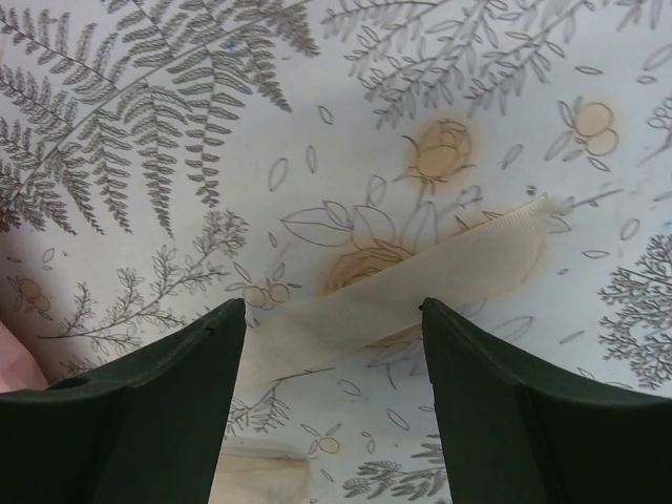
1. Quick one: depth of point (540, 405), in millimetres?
64 mm
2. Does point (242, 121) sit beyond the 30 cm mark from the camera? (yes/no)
no
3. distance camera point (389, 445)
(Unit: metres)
0.177 m
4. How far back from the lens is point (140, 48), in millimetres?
137 mm
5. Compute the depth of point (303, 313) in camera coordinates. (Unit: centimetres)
16.1 cm
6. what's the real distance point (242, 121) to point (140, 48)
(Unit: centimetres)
4.1 cm
